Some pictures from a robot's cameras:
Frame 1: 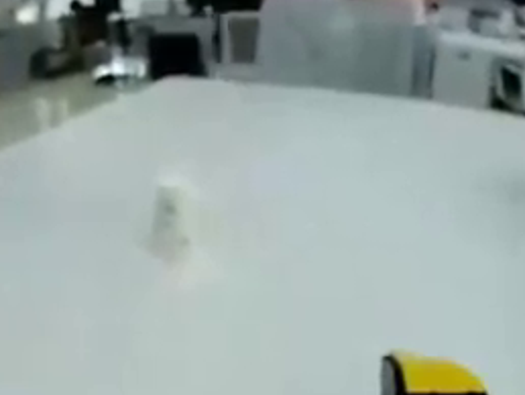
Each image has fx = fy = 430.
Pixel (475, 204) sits 563mm from the camera.
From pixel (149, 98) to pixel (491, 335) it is 945mm.
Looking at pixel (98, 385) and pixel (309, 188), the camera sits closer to pixel (98, 385).
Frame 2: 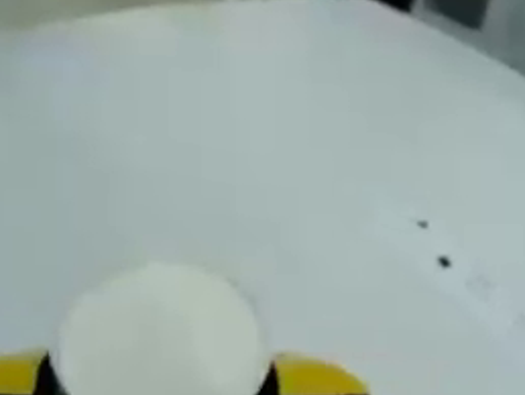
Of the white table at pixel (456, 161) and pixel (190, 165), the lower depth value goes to pixel (190, 165).
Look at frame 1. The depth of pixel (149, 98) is 1052mm.
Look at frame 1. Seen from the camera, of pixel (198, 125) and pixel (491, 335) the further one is pixel (198, 125).
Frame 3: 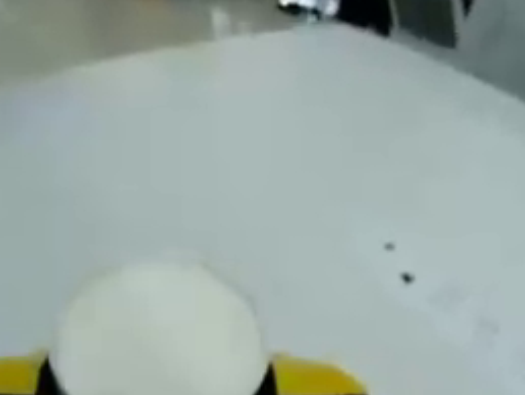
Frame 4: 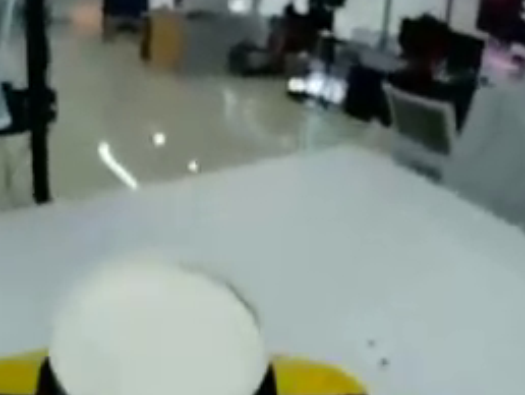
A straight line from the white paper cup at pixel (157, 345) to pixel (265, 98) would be 4696mm long.
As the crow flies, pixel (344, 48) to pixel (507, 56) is 2596mm.
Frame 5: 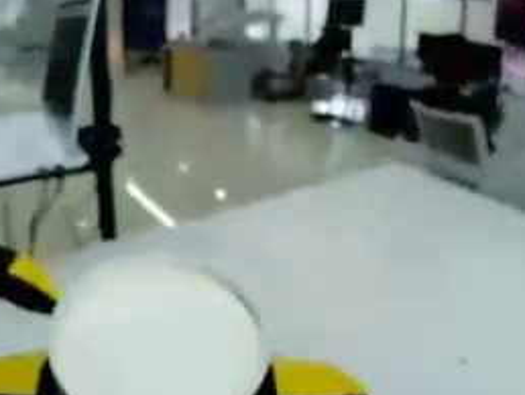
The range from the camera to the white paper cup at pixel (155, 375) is 87mm.
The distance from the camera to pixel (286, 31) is 5349mm.
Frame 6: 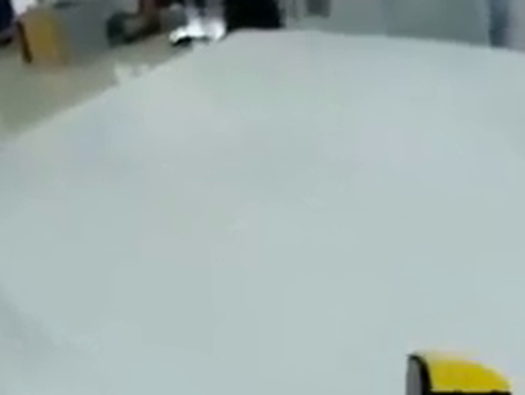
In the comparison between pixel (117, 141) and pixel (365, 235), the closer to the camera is pixel (365, 235).
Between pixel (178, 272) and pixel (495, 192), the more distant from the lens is pixel (495, 192).
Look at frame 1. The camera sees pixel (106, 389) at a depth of 283mm.
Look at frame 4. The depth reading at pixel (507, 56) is 2434mm.
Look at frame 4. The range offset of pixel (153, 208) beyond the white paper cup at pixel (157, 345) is 591mm.
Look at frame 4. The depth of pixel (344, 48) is 4800mm.
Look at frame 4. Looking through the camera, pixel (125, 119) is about 3563mm away.
